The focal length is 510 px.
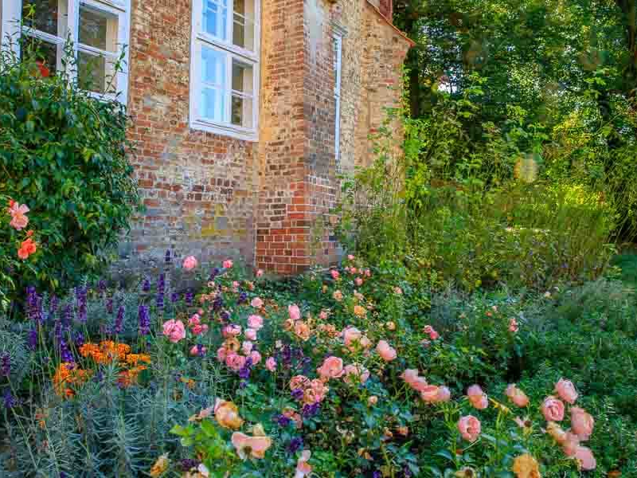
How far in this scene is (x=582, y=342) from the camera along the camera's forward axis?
382cm

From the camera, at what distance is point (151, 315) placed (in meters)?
3.40

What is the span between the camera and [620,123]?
30.4 ft

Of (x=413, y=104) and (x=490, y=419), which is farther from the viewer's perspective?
(x=413, y=104)

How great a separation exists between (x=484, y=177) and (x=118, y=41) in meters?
5.22

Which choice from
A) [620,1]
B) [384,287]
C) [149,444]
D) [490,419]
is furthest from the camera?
[620,1]

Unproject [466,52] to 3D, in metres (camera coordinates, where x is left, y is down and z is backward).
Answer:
(-4.95, -6.24, -17.17)

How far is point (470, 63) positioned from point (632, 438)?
651 inches

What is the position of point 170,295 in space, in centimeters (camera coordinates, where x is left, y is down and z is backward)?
(103, 39, -351)

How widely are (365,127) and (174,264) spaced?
6.14 metres

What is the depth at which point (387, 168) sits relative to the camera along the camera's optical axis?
6.62 m

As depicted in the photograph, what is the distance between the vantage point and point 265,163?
7322mm

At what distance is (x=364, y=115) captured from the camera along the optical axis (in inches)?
433

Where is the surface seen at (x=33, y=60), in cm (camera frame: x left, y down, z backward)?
(210, -132, -369)

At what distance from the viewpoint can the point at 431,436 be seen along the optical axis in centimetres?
251

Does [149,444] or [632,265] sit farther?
[632,265]

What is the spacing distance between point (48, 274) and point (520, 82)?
715 inches

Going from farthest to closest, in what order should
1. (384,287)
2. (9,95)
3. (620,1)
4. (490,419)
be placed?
1. (620,1)
2. (384,287)
3. (9,95)
4. (490,419)

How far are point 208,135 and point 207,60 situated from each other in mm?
1030

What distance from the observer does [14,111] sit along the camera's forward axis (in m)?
3.47

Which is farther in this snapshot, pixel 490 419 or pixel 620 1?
pixel 620 1

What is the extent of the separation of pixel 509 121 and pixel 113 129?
17.1 feet

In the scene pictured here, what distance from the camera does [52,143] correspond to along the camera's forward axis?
3.51m
